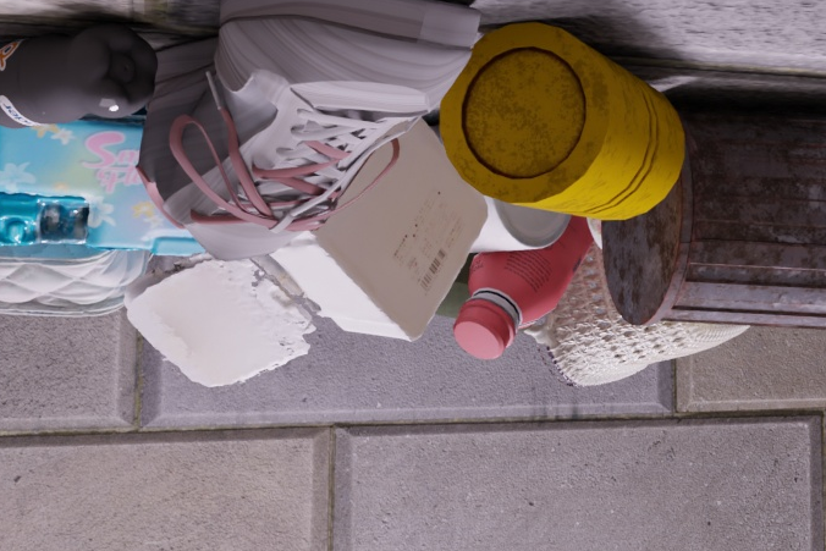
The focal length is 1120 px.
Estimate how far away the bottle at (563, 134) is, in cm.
49.6
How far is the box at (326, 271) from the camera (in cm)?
56.2
